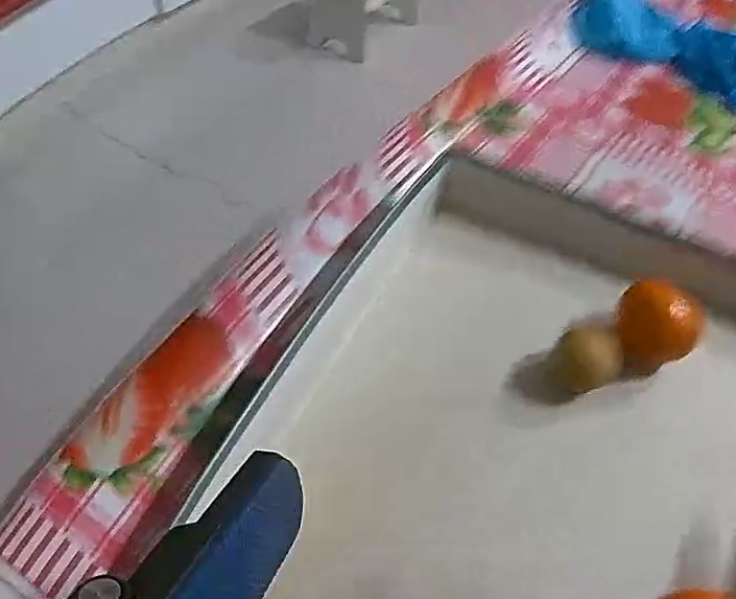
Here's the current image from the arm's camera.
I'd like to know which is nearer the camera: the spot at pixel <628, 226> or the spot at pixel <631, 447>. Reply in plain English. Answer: Going with the spot at pixel <631, 447>.
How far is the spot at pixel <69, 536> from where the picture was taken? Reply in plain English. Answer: Estimated at 21 centimetres.
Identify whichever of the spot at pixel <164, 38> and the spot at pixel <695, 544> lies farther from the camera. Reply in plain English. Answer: It would be the spot at pixel <164, 38>.
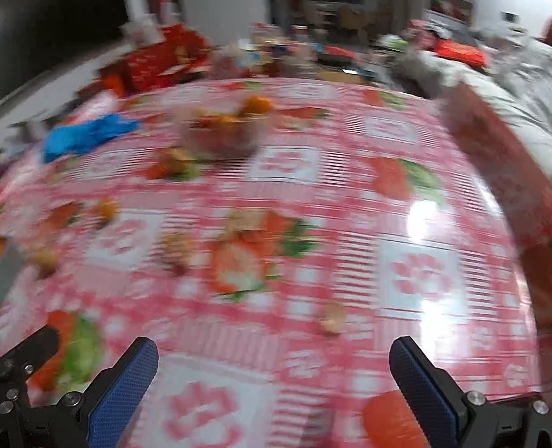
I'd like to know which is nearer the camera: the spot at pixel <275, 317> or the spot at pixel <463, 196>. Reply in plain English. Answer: Going with the spot at pixel <275, 317>.
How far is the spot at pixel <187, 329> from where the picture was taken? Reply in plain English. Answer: Estimated at 16 centimetres.
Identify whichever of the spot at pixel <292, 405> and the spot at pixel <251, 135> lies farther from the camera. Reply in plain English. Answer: It would be the spot at pixel <251, 135>.
